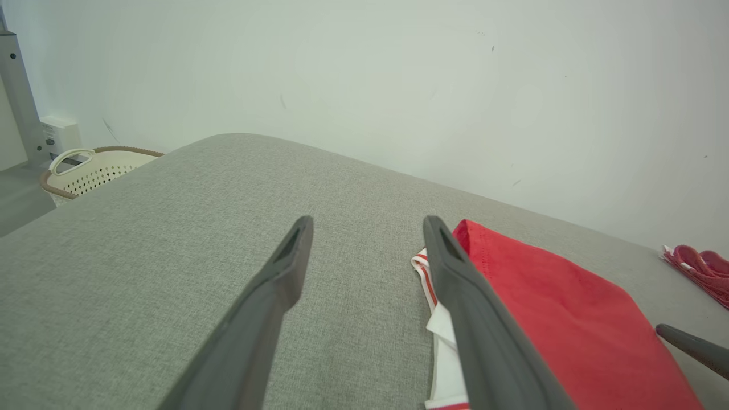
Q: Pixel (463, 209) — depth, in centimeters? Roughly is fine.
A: Around 38 cm.
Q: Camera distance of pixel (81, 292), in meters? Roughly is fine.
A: Close to 0.18 m.
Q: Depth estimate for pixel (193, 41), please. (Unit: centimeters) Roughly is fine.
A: About 55 cm.
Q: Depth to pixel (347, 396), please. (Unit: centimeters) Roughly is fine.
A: Roughly 16 cm from the viewpoint.
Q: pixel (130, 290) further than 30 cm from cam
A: no
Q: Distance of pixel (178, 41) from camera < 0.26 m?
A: no
